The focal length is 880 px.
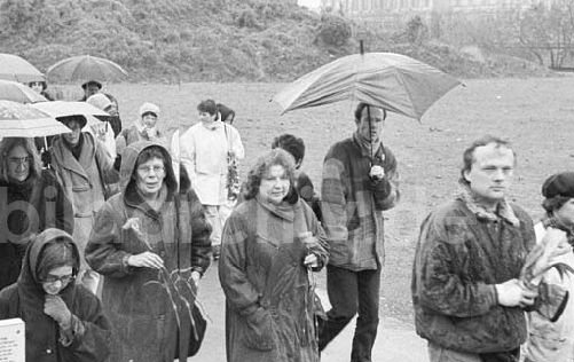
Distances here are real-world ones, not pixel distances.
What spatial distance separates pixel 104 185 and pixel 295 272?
353cm

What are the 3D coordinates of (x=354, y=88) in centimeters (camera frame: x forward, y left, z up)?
(586, -43, 60)

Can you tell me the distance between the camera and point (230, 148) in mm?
9591

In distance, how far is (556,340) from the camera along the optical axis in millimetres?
4337

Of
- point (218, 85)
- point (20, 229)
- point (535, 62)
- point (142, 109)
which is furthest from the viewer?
point (535, 62)

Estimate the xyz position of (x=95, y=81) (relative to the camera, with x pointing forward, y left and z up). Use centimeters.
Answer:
(1107, 242, 126)

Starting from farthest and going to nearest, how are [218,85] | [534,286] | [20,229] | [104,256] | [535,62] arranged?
[535,62] > [218,85] > [20,229] > [104,256] > [534,286]

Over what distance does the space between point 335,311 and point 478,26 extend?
213 feet

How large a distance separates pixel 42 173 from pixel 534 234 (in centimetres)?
322

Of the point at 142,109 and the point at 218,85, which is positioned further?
the point at 218,85

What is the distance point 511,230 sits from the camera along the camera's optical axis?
4219 millimetres

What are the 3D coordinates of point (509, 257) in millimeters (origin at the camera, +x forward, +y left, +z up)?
(4157, -1015, -354)

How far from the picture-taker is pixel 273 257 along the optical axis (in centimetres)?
493

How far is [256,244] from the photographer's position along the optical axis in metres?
4.95

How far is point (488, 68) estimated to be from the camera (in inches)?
2038

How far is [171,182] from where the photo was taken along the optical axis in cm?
503

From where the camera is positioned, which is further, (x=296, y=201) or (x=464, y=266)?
(x=296, y=201)

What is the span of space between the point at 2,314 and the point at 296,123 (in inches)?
799

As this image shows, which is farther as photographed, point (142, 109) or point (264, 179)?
point (142, 109)

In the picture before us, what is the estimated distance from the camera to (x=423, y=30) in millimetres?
56331

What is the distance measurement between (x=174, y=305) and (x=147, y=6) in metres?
43.2

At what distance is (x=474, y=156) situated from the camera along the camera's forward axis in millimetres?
4158

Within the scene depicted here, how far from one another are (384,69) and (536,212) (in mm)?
8358
